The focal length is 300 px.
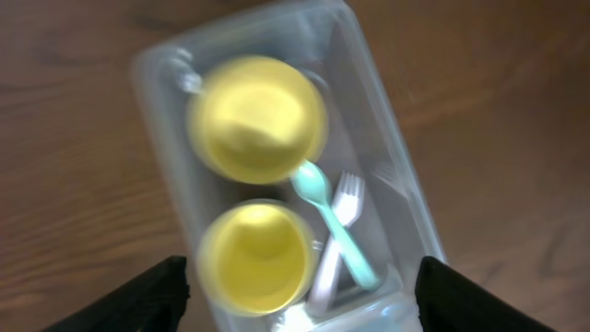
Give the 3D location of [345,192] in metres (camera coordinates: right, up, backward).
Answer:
(0.053, -0.028, -0.329)

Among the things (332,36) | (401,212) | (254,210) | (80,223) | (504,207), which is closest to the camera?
(254,210)

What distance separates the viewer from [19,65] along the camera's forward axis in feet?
1.087

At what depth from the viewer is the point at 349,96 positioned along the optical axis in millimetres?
305

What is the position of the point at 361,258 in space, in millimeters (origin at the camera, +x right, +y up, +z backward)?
(70, -99, -321)

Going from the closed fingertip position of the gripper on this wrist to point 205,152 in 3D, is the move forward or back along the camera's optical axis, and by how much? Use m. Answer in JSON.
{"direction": "forward", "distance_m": 0.174}

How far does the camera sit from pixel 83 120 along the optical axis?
1.087 feet

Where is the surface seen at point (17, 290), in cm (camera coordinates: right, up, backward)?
(-30.0, -13.3, -31.8)

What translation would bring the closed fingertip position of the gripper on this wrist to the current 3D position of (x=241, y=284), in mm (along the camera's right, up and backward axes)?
(-41, -55, -128)

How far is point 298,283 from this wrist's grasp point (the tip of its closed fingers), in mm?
127

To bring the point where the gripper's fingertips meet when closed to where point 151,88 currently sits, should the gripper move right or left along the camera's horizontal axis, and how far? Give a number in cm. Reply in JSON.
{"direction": "left", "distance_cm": 11.6}

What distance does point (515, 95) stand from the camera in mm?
358

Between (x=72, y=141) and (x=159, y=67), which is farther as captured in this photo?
(x=72, y=141)

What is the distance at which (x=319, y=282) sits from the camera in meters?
0.323

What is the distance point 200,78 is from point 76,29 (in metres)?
0.181

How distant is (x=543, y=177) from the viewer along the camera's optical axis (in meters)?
0.354

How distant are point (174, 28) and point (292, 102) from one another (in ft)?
0.562

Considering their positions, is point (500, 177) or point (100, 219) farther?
point (500, 177)

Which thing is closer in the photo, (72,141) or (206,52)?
(206,52)

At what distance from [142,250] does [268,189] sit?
153 mm

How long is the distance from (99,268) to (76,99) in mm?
190

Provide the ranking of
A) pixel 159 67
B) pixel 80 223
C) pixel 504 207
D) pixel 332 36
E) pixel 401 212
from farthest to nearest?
pixel 504 207, pixel 80 223, pixel 401 212, pixel 332 36, pixel 159 67

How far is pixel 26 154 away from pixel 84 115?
75mm

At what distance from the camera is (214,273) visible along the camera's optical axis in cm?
20.9

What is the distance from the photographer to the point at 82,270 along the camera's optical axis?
32.2 cm

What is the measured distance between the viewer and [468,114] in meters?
0.354

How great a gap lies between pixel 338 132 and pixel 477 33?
0.211 m
